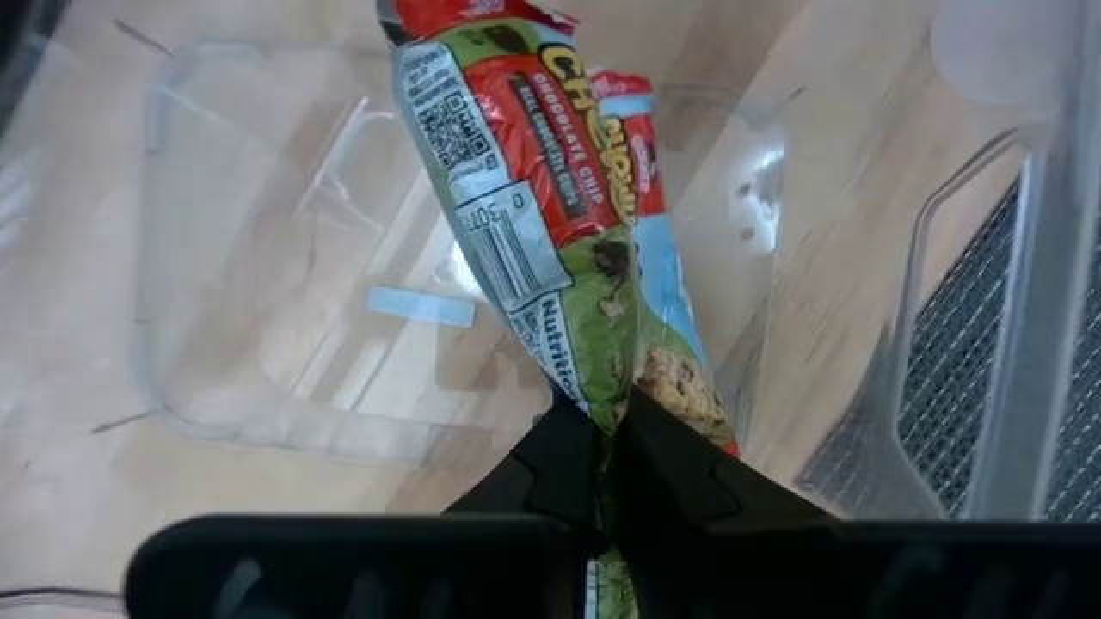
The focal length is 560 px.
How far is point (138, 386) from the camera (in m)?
0.210
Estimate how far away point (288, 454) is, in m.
0.210
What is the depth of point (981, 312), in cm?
20.1
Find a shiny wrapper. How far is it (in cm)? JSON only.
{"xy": [551, 224], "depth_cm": 8.3}
